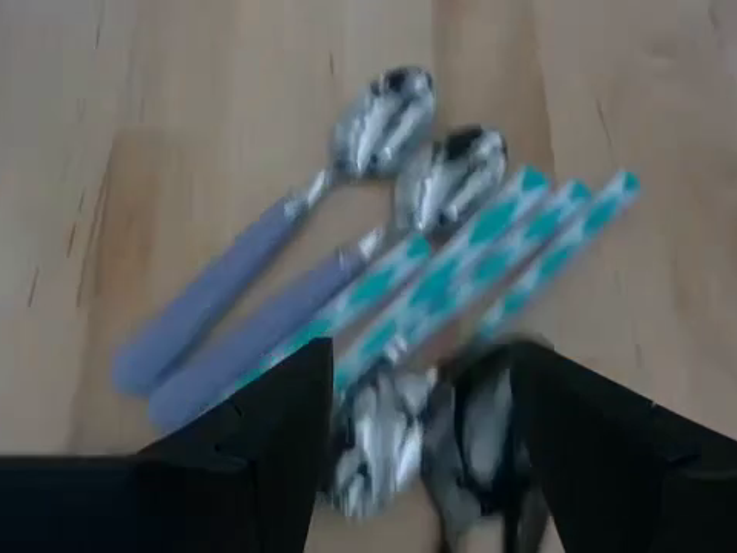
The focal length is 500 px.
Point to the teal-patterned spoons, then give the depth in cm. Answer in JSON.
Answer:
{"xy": [505, 254], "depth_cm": 18.9}

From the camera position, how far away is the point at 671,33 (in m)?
0.23

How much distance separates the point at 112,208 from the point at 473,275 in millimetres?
140

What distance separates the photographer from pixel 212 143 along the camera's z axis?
20.3 cm

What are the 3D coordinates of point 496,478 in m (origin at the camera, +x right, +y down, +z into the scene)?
(0.043, 0.068, 0.165)

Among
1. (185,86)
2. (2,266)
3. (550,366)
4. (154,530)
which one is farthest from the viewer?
(185,86)

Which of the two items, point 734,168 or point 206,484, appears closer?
point 206,484

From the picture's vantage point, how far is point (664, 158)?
214mm

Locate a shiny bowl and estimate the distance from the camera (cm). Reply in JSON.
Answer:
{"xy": [375, 446], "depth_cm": 16.1}

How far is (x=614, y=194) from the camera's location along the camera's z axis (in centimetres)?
19.9

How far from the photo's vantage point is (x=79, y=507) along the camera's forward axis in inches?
1.38

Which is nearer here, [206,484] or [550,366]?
[206,484]

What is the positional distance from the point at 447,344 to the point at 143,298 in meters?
0.11

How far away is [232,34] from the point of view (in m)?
0.22

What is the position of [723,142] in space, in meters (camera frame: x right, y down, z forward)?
(0.161, -0.061, 0.218)

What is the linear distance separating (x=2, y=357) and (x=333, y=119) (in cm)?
15.1

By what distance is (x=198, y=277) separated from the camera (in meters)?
0.18

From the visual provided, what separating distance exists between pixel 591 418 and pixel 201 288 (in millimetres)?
144

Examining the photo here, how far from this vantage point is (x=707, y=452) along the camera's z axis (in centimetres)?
5.8
